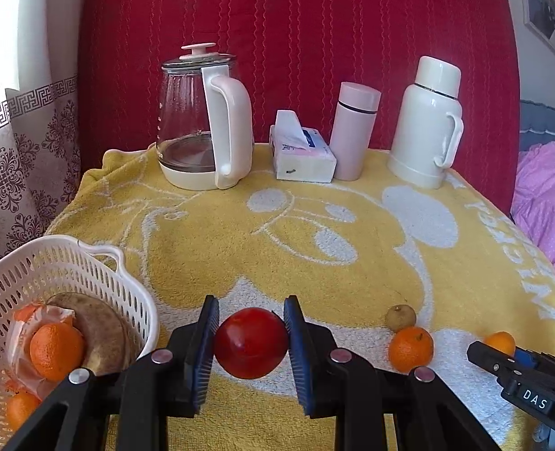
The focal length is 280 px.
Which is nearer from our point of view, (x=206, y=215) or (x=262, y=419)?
(x=262, y=419)

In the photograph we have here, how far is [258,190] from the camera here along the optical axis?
0.400 metres

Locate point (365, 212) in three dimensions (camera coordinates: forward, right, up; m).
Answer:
(0.368, 0.120, 0.018)

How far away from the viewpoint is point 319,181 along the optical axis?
438mm

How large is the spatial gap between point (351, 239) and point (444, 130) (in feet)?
0.956

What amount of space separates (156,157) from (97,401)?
1.396 feet

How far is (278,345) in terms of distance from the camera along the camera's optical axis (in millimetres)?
98

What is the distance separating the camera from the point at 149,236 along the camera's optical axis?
10.97 inches

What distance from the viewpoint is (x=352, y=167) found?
447 mm

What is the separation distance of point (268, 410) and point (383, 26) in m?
0.997

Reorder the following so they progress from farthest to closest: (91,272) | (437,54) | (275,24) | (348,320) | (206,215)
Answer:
(437,54) → (275,24) → (206,215) → (348,320) → (91,272)

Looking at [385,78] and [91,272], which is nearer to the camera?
[91,272]

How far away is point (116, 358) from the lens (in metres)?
0.132

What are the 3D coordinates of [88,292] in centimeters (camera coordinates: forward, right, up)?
(18.6, -15.4, -5.5)

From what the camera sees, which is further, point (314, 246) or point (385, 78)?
point (385, 78)

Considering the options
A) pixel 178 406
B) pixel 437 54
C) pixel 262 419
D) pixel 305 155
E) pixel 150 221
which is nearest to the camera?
pixel 178 406

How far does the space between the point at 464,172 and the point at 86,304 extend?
3.807 feet

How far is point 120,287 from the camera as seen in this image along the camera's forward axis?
0.165m

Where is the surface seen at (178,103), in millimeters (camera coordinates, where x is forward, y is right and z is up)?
(330, -129, 166)

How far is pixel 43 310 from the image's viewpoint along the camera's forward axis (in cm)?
13.5

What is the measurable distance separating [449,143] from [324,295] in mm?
372

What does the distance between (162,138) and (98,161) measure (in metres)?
0.572

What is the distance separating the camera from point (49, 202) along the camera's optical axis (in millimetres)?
539
